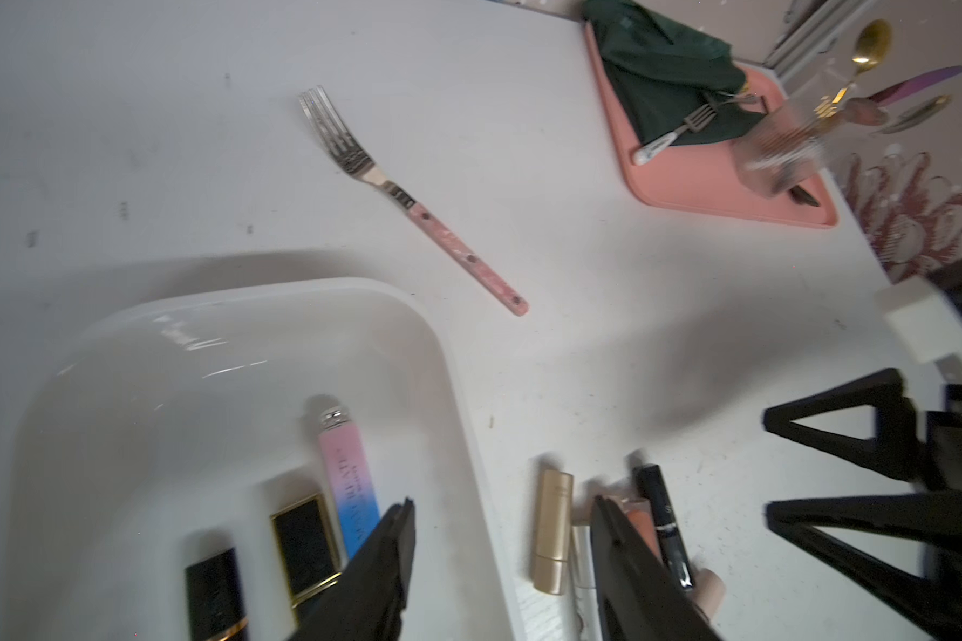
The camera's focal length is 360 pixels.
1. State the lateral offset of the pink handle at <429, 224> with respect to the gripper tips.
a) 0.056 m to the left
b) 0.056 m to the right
a)
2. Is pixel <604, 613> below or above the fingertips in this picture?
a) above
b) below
b)
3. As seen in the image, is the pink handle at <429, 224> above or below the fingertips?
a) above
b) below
a)
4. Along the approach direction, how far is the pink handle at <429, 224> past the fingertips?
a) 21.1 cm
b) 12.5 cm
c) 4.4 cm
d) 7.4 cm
a)
